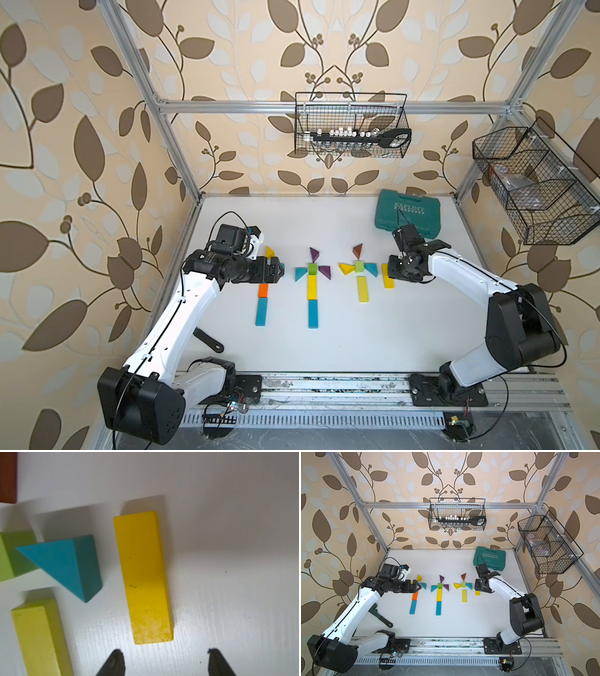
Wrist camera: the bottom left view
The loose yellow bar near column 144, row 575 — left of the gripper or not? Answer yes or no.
yes
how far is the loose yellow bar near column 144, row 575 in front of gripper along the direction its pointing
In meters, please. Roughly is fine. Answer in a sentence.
Only counting the approach direction, the loose yellow bar near column 144, row 575 is forward of the fingertip plane by 0.06 meters.
